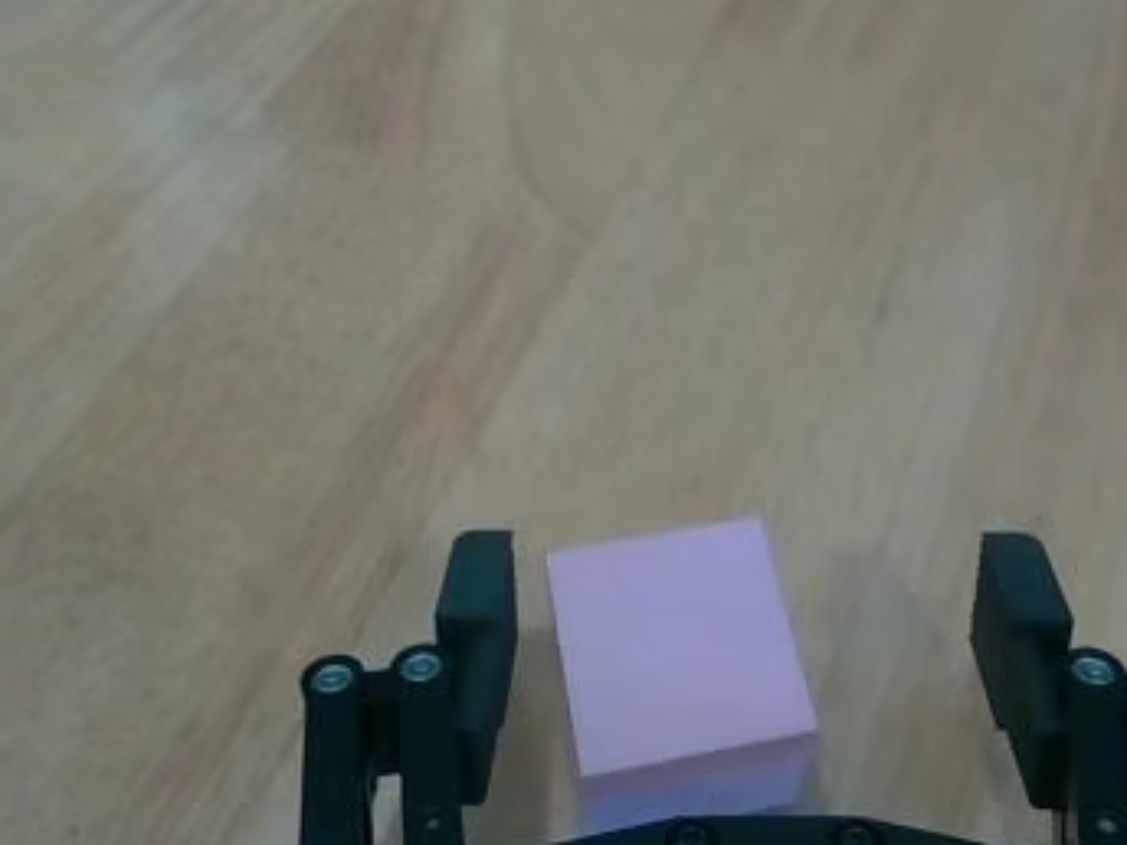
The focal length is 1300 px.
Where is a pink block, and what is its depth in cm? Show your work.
Location: (683, 666)
Edges: (565, 689), (799, 658)
Size in pixels = √((799 − 565)² + (689 − 658)²) = 236 px
Actual size ≈ 3.0 cm
Distance = focal length × actual size / size in pixels = 1300 × 3.0 / 236 = 16.5 cm
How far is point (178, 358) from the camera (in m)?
0.22
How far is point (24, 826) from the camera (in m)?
0.17
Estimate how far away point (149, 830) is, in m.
0.17
